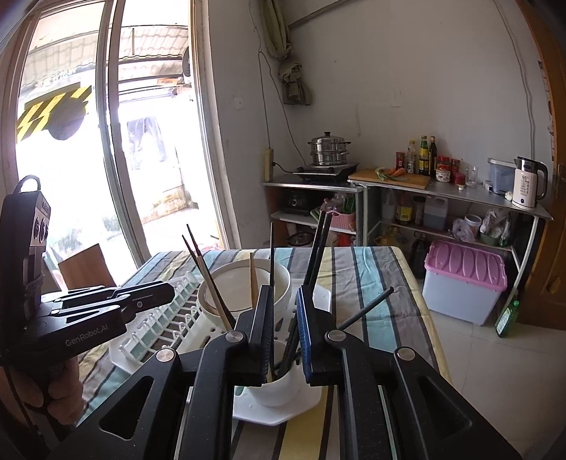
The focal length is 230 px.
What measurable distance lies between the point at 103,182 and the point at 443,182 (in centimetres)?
192.4

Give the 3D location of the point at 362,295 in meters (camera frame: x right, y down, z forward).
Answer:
(0.152, 0.124, 0.400)

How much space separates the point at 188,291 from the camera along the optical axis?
1.510 ft

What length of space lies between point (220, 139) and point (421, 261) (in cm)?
153.5

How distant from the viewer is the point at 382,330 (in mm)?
314

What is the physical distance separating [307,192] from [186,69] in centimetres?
205.1

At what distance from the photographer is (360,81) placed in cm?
129.9

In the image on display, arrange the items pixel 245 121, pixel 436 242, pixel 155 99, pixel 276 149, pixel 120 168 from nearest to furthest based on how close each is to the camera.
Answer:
pixel 120 168, pixel 436 242, pixel 245 121, pixel 276 149, pixel 155 99

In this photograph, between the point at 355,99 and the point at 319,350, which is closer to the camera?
the point at 319,350

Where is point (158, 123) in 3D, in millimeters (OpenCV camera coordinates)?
(-1690, -1466, 2493)

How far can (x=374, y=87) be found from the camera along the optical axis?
1260 mm

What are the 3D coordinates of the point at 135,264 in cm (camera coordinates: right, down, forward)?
(-90.0, 20.6, 115.2)

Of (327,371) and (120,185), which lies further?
(120,185)

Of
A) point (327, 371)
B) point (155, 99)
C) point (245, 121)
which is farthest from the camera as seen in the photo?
point (155, 99)

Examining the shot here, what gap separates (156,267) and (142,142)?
2.584 meters

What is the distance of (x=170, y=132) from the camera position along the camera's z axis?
2.664 meters

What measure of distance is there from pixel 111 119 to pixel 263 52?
1.147 metres

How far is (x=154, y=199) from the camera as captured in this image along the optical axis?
2825mm

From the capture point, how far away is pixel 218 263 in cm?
57.7

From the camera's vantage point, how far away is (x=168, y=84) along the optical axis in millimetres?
2372

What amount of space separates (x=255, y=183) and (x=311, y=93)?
2.861ft

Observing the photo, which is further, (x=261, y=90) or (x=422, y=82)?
(x=261, y=90)

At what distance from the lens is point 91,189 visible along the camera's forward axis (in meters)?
0.889
